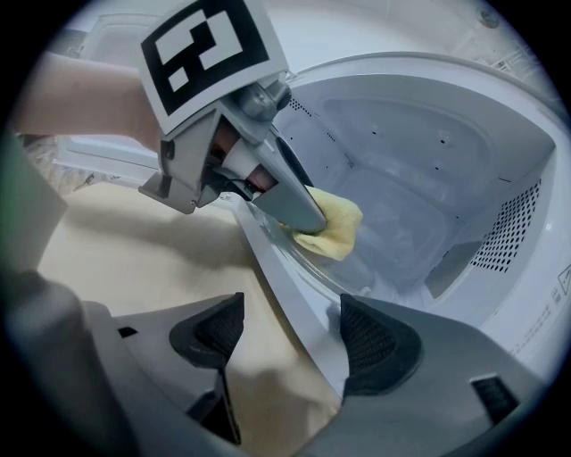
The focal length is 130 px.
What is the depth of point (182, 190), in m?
0.107
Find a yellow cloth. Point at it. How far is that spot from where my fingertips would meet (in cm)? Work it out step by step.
Where the fingertips would meet: pixel (278, 291), depth ~ 10.7 cm
Yellow cloth: pixel (334, 242), depth ~ 14.0 cm
Ahead = object depth - fingertip depth = 14.0 - 10.7 = 3.3 cm
Right of the fingertips ~ 5.8 cm
Down from the fingertips ~ -3.8 cm
Total distance = sqrt(ahead**2 + right**2 + down**2) = sqrt(3.3**2 + 5.8**2 + (-3.8)**2) = 7.7 cm
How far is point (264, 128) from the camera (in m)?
0.093
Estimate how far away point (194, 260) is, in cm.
12.4
